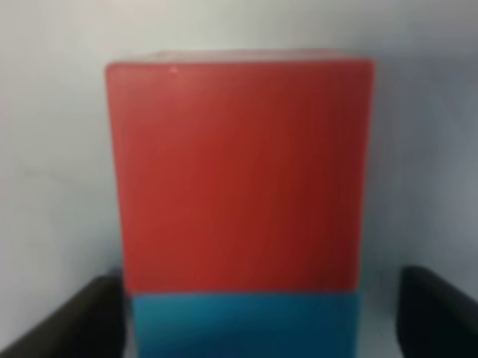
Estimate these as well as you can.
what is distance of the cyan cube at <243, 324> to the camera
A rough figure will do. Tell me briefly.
Approximately 9cm.
